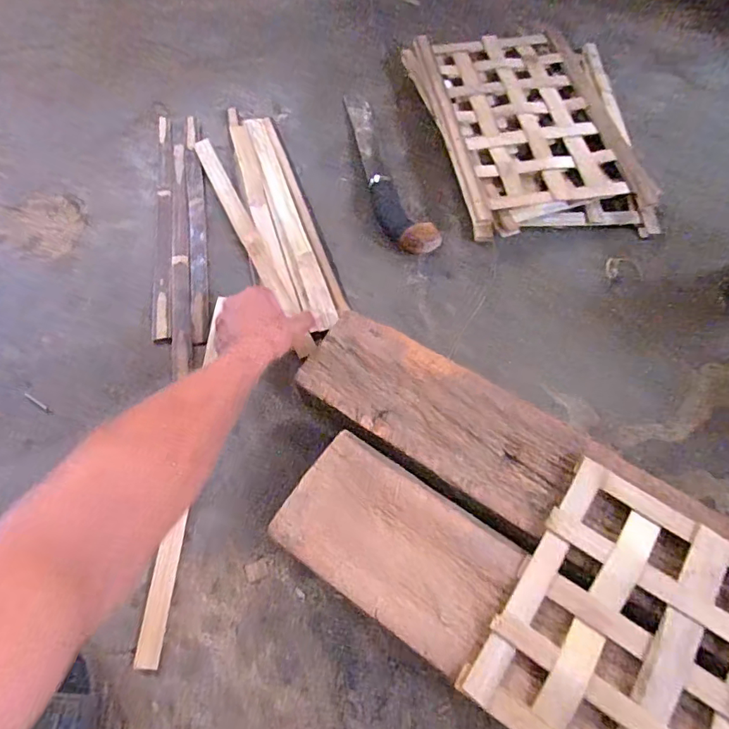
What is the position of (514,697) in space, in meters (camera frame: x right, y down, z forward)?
(0.115, 0.254, 0.377)

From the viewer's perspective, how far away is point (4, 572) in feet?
0.700

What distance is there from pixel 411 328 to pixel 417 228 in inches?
5.48

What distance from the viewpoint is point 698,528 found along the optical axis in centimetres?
42.4

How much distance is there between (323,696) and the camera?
0.434m

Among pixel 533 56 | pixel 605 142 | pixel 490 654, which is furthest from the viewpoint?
pixel 533 56

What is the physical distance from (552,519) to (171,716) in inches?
14.82

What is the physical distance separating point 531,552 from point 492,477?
0.072 meters

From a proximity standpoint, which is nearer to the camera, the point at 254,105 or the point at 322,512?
the point at 322,512

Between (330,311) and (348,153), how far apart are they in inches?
10.40

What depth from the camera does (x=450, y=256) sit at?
2.038 ft

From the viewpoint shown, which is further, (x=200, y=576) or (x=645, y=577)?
(x=200, y=576)

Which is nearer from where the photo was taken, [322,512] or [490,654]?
[490,654]

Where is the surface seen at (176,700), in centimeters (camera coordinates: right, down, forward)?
(-16.7, 29.9, 43.7)

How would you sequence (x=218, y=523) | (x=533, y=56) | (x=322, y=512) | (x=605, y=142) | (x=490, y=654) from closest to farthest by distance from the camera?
1. (x=490, y=654)
2. (x=322, y=512)
3. (x=218, y=523)
4. (x=605, y=142)
5. (x=533, y=56)

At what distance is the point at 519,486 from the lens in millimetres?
455

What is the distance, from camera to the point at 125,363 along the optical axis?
58.5 cm

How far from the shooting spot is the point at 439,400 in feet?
1.620

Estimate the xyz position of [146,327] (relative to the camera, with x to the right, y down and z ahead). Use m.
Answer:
(-0.266, -0.045, 0.601)

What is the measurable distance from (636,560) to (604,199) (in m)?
0.449

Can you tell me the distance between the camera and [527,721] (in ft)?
1.211

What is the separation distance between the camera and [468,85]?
0.723 m

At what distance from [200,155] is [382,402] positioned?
0.474 m
